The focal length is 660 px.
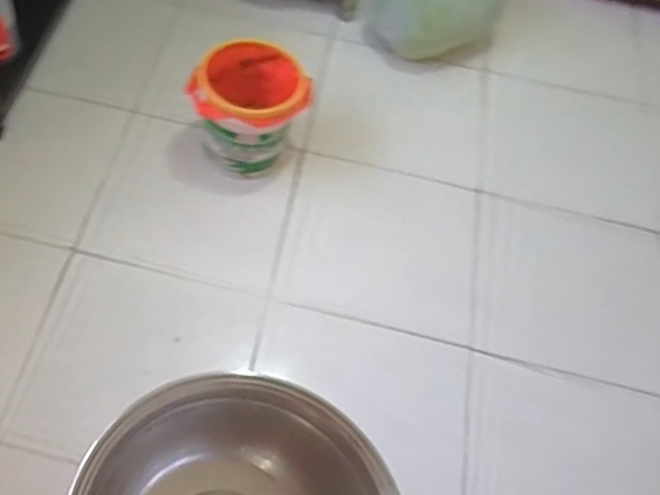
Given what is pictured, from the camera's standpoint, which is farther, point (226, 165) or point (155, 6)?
point (155, 6)

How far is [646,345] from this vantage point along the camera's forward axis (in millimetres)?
1665

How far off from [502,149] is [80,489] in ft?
5.54

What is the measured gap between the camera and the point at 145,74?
1839 millimetres

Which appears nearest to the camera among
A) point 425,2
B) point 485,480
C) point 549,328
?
point 485,480

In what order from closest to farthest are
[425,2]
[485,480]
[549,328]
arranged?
[485,480], [549,328], [425,2]

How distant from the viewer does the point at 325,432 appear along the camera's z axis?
476 millimetres

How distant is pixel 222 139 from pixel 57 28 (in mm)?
661

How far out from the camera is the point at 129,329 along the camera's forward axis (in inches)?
55.97

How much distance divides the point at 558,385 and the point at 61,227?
1.19m

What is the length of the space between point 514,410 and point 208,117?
37.43 inches

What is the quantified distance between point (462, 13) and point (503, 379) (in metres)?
1.04

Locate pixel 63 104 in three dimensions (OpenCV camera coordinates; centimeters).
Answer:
(-71.1, -38.1, 170.0)

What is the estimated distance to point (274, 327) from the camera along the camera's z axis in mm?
1521

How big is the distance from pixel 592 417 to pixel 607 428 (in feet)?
0.12

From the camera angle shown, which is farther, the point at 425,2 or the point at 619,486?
the point at 425,2

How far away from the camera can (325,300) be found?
1.58 m

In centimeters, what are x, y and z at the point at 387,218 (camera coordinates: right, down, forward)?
(13.7, -7.2, 175.8)

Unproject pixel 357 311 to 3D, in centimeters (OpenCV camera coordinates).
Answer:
(5.6, 15.2, 157.5)

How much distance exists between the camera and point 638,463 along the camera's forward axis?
58.63 inches

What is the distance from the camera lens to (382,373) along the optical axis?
4.968ft

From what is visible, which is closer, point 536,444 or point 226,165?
point 536,444

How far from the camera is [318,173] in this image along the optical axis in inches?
69.58
